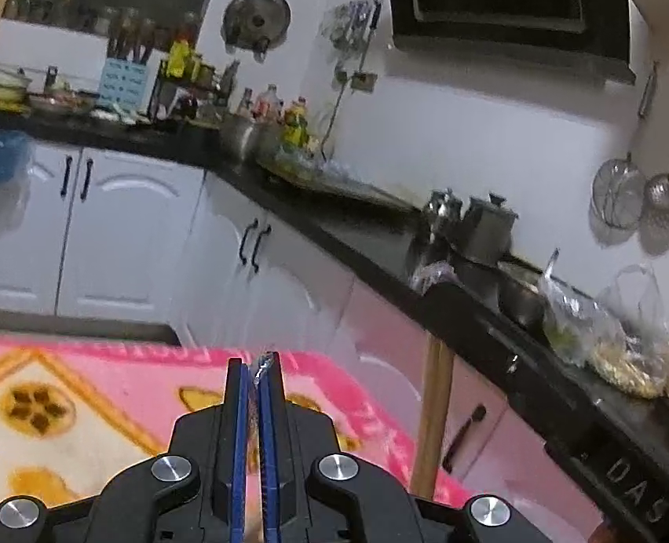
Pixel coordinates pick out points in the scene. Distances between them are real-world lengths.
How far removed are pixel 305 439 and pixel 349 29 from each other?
2053mm

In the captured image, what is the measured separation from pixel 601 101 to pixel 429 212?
0.56m

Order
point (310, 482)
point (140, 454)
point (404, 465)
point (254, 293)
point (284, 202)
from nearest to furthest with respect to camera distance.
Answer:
1. point (310, 482)
2. point (140, 454)
3. point (404, 465)
4. point (284, 202)
5. point (254, 293)

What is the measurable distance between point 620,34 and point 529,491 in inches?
38.21

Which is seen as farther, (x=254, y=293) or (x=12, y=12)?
(x=12, y=12)

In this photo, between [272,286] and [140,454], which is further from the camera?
[272,286]

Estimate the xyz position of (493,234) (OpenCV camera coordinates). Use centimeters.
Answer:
(40.3, -9.0, 117.4)

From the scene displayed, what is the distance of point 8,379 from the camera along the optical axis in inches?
18.04

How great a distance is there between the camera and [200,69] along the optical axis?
1.79 meters

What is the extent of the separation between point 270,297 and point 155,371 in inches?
21.98

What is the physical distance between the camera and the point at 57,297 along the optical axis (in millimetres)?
1405

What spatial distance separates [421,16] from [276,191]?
2.621ft

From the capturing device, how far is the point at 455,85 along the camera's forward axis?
4.744 ft

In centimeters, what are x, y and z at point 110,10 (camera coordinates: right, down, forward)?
(-86.9, -107.5, 160.9)

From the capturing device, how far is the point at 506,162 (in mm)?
1282

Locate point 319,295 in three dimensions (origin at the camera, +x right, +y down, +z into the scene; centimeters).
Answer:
(-2.9, 4.9, 99.6)

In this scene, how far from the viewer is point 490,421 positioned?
64.0 cm

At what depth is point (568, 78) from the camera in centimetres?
112.3

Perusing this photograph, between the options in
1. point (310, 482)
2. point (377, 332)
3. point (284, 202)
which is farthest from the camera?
point (284, 202)

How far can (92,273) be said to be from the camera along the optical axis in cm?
143.6

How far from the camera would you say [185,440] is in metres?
0.09

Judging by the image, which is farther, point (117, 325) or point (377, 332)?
point (117, 325)

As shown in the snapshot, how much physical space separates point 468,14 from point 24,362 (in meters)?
1.40
